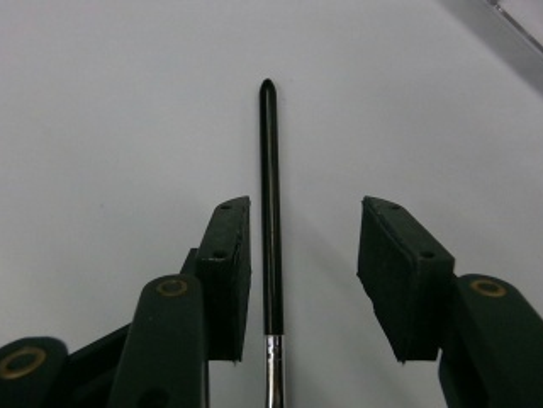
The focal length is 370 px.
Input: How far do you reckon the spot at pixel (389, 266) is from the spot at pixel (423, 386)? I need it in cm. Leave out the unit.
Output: 8.1
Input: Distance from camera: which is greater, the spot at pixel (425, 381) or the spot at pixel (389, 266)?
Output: spot at pixel (425, 381)
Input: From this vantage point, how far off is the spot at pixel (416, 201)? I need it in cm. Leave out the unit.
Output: 15.0
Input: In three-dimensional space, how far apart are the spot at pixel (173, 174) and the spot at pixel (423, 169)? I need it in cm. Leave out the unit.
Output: 10.3
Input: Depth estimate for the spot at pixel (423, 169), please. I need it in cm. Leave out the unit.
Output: 15.3
